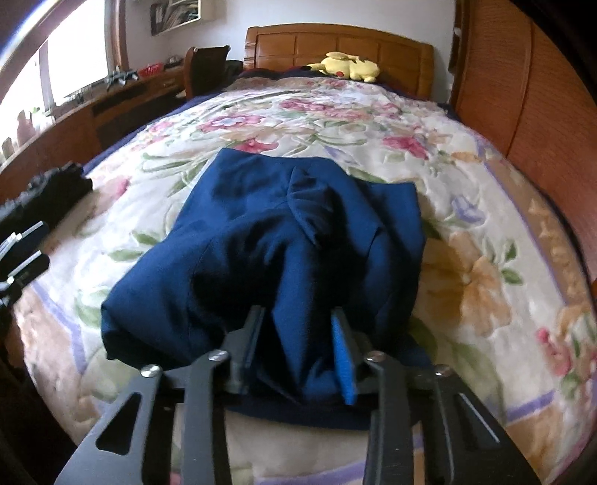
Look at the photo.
How much distance separates the camera from point (172, 116)?
=> 29.7in.
how far away is point (336, 99) from the bed near (485, 209)
=> 35.0in.
From where the camera stands, is the bed near (485, 209) or point (286, 335) closer?
=> Point (286, 335).
Point (105, 226) is it farther from camera than point (257, 229)? Reply YES or NO.
=> YES.
Looking at this photo, what's the depth of point (336, 99)?
=> 35.6in.
